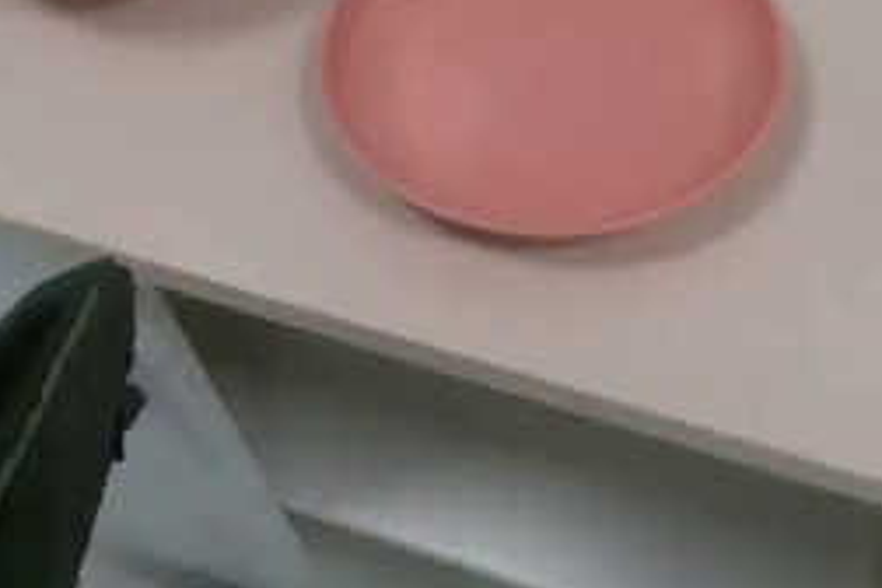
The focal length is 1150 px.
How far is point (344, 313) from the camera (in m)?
0.394
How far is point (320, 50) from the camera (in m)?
0.421
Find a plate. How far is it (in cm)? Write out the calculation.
Location: (554, 54)
Edges: (320, 64), (789, 64)
Size in the image = 789 - 320 = 469 px
Actual size ~ 17.3 cm
Depth = focal length * actual size / size in the image = 1150 * 17.3 / 469 = 42.4 cm
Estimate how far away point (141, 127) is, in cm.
43.6
